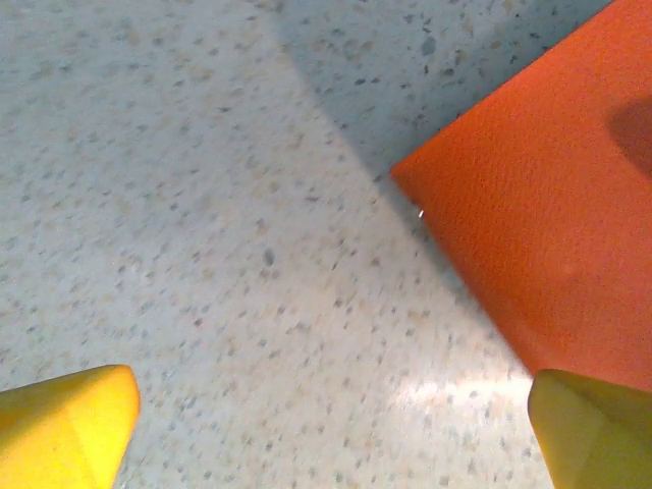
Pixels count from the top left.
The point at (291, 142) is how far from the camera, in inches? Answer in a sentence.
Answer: The point at (291, 142) lies at roughly 5.2 inches from the camera.
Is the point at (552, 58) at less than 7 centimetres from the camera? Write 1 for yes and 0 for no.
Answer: 0
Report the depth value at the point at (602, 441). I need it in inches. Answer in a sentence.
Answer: Looking through the camera, the point at (602, 441) is about 2.8 inches away.
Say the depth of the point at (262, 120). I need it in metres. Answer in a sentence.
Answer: From the viewpoint of this photo, the point at (262, 120) is 0.134 metres away.
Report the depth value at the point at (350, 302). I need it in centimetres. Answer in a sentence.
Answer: The z-distance from the camera to the point at (350, 302) is 13.8 centimetres.
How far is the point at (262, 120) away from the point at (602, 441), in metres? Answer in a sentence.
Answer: Measured in 3D, the distance from the point at (262, 120) to the point at (602, 441) is 0.122 metres.
